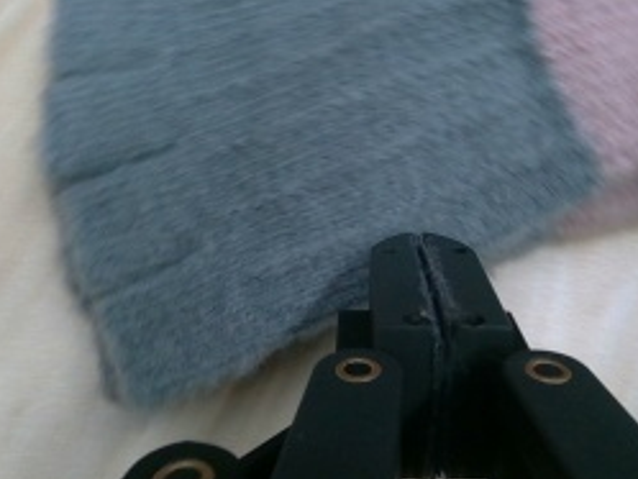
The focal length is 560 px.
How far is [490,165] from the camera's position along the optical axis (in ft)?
0.371

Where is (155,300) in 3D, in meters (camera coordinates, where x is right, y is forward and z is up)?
(-0.027, 0.097, -0.010)

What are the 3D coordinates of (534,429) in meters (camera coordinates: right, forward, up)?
(0.024, 0.060, -0.021)

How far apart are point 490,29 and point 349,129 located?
4.8 centimetres

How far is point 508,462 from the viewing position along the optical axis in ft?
0.227

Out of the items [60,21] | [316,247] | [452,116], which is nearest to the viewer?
[316,247]

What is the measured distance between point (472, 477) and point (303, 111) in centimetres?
7.5

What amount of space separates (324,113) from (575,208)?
0.063 metres

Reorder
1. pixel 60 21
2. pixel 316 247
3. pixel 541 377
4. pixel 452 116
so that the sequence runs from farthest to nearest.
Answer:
pixel 60 21 > pixel 452 116 > pixel 316 247 > pixel 541 377

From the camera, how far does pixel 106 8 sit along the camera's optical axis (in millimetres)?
131

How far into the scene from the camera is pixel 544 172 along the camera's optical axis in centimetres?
11.3

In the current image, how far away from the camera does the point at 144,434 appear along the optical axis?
0.358ft

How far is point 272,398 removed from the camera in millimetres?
96

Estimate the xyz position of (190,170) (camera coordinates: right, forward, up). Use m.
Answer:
(-0.024, 0.107, 0.013)

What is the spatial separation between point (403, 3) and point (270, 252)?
72 mm

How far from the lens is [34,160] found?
13.0 centimetres

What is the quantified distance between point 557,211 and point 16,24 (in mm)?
138

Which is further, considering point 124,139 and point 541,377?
point 124,139

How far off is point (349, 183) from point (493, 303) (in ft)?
0.126

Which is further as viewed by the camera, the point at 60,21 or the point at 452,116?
the point at 60,21

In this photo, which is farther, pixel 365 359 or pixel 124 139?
pixel 124 139

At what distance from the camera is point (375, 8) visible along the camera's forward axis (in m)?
0.130

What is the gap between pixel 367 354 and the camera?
74 millimetres
